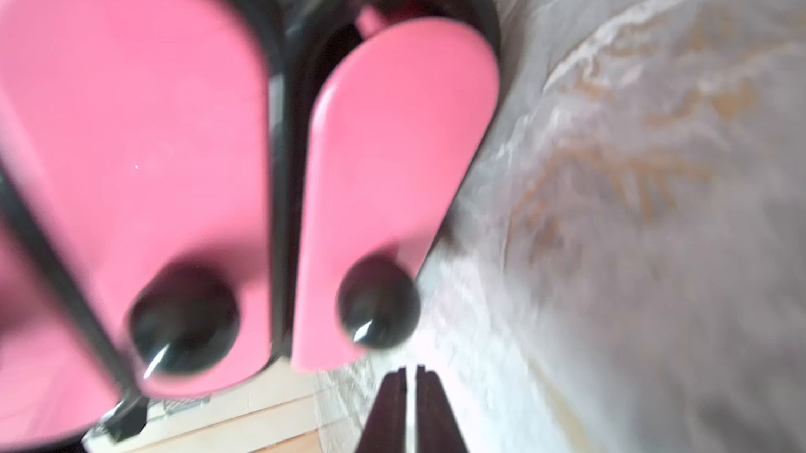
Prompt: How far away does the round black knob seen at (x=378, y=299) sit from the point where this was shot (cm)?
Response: Depth: 11.7 cm.

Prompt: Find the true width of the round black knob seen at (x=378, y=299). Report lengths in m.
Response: Looks like 0.027 m.

